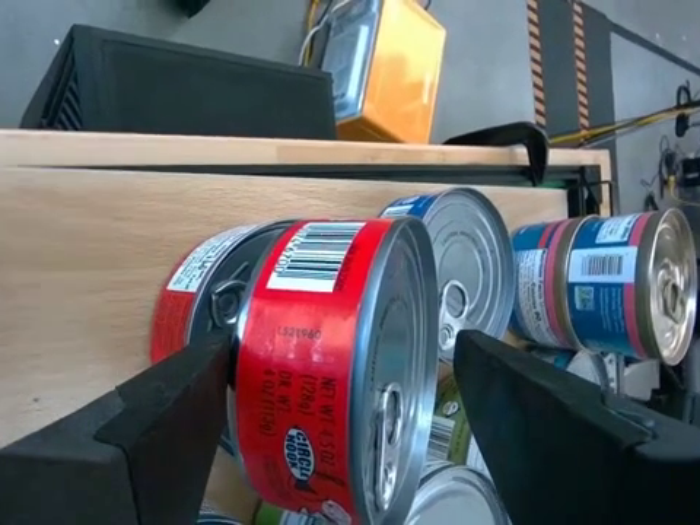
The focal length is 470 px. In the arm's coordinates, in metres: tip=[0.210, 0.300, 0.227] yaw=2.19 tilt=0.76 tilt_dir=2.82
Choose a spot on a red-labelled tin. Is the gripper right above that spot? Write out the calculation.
Red-labelled tin: at (333, 363)
Where the gripper would land: (345, 349)
Error right in the picture ≈ -0.012 m
Error up in the picture ≈ -0.001 m
Picture right, in the arm's axes = (cos(yaw), sin(yaw)) = (cos(2.19), sin(2.19)) = (-0.580, 0.814)
Picture up, in the arm's axes = (-sin(yaw), cos(yaw)) = (-0.814, -0.580)
Move = error right × picture right + error up × picture up = -0.012 × (-0.580, 0.814) + (-0.001) × (-0.814, -0.580) = (0.008, -0.009) m
Target = tip + move = (0.210, 0.300) + (0.008, -0.009) = (0.218, 0.291) m
Length of the move = √(0.008² + (-0.009)²) = 0.012 m
Lined up (within 0.02 m)? 0.012 < 0.02, so yes
